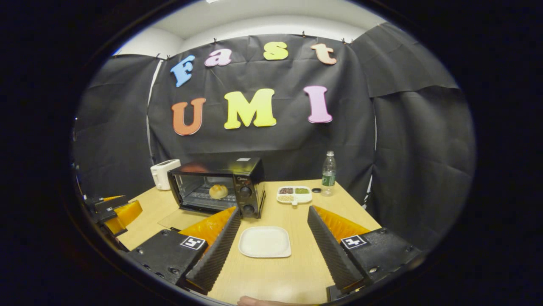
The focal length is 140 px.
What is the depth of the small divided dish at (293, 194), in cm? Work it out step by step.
Real span ≈ 15.8 cm
Opposite edges: (276, 195), (312, 195)
Apparent span = 312 - 276 = 36 px
Depth = focal length × real span / apparent span = 140 × 15.8 / 36 = 61.4 cm
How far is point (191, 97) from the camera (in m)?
0.881
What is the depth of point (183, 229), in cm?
33.4
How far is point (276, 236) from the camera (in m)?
0.342
